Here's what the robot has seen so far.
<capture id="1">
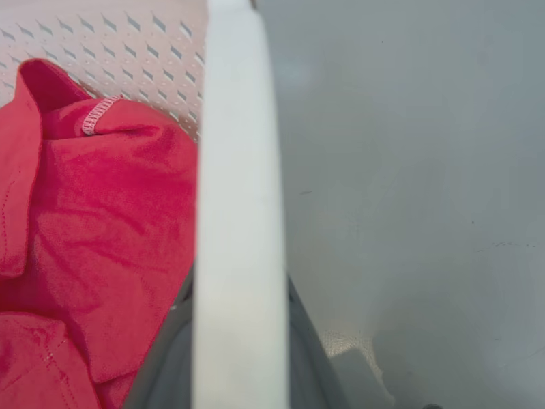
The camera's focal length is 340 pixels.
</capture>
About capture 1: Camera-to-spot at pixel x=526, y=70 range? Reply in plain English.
I'd estimate 326 millimeters.

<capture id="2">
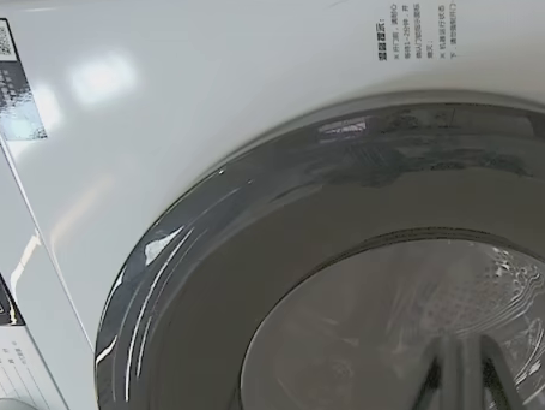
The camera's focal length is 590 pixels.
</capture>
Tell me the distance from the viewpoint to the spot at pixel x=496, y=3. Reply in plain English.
Roughly 350 millimeters from the viewpoint.

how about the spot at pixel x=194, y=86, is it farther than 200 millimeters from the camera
Yes.

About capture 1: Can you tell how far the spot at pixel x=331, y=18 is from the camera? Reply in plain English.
394 millimeters, roughly.

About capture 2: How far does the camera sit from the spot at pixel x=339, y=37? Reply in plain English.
That's 374 millimeters.

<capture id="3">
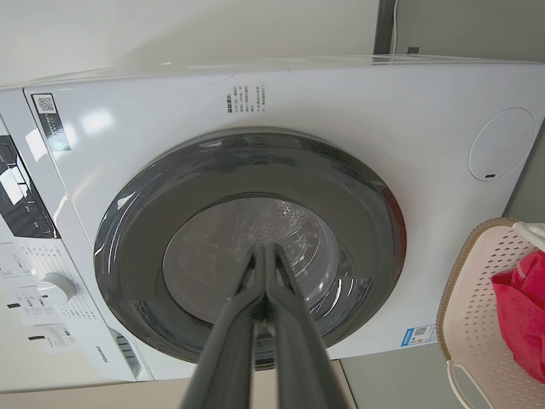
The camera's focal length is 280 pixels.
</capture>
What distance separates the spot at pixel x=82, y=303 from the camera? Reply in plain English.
490 millimeters.

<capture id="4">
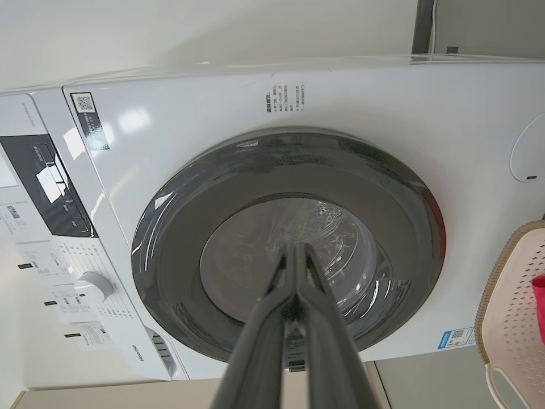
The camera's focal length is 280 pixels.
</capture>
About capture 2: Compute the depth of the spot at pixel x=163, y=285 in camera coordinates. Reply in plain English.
About 402 millimeters from the camera.

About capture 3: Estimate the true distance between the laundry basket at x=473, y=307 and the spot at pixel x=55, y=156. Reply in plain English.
The distance is about 709 millimeters.

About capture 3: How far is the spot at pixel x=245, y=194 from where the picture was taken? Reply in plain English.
The depth is 388 millimeters.

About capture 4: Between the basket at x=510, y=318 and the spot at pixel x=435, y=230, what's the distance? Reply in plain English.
It's about 241 millimeters.

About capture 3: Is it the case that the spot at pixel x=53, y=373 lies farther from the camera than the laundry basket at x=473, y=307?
Yes.

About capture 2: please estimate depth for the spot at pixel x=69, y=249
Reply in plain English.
I'd estimate 470 millimeters.

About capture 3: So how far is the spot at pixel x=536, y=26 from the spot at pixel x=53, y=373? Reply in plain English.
I get 2214 millimeters.

